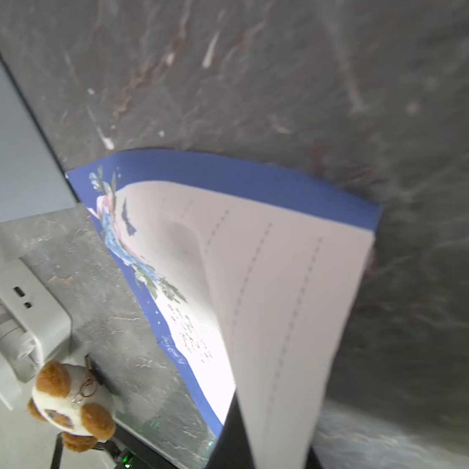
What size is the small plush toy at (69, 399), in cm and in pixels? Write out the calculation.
Physical span ≈ 7.6 cm
Edges: (39, 371), (109, 438)
Span in pixels = √((109 - 39)² + (438 - 371)²) = 97 px
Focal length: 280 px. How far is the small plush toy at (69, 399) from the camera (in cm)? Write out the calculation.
Distance from the camera = focal length × physical span / span in pixels = 280 × 7.6 / 97 = 21.9 cm
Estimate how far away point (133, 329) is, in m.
0.16
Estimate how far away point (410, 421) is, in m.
0.08
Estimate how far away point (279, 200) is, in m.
0.06
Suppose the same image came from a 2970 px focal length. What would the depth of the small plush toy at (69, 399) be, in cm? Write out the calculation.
Distance from the camera = focal length × physical span / span in pixels = 2970 × 7.6 / 97 = 232.7 cm
